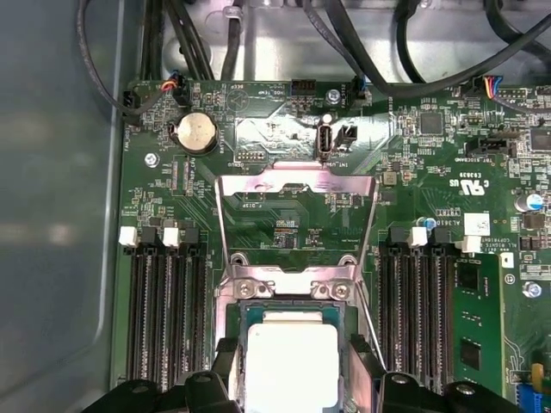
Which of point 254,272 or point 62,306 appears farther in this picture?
point 254,272

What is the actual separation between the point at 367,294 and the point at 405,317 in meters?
0.021

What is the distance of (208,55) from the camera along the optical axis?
0.200 meters

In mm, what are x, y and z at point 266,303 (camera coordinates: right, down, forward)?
(-4, 45, 167)

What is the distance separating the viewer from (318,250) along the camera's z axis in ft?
0.568

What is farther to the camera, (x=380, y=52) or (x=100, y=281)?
(x=380, y=52)

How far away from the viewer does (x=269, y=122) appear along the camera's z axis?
0.589ft

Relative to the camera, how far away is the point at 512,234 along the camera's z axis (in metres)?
0.173

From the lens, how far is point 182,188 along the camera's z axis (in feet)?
0.580

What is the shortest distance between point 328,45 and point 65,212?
0.163 metres

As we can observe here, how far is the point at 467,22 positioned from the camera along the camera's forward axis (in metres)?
0.198

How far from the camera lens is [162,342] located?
0.552 feet

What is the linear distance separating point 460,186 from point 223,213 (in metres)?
0.123

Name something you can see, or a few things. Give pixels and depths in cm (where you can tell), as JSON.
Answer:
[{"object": "cpu cover", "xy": [297, 174]}, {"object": "coin battery", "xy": [195, 132], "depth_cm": 17.3}, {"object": "green memory card", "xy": [473, 327], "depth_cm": 15.0}]

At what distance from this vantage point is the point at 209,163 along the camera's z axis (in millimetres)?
178

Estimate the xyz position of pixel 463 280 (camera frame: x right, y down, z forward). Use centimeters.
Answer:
(8.8, 3.3, 15.6)

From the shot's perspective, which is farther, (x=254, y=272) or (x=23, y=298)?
(x=254, y=272)

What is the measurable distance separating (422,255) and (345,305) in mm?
45
